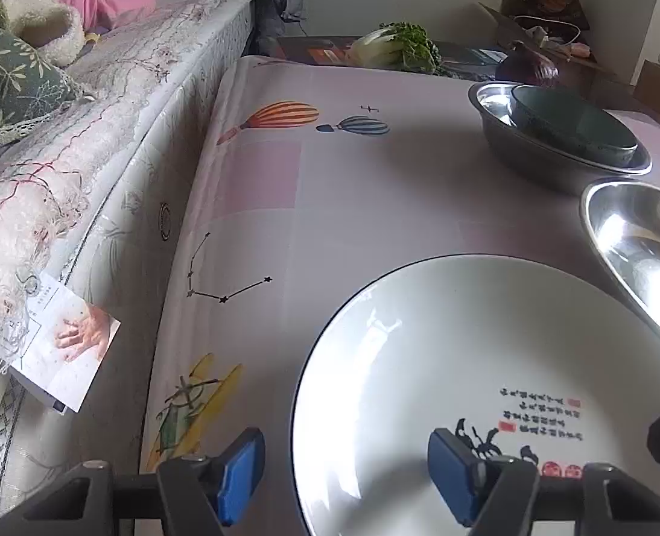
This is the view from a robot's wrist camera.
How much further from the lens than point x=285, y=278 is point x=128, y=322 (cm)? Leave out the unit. 10.8
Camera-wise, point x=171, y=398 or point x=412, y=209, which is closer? point x=171, y=398
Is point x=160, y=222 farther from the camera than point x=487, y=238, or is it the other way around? point x=160, y=222
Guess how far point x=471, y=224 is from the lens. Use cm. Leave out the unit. 28.3
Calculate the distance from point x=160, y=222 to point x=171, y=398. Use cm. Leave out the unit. 31.2
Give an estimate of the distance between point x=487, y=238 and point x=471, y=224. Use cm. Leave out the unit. 1.6
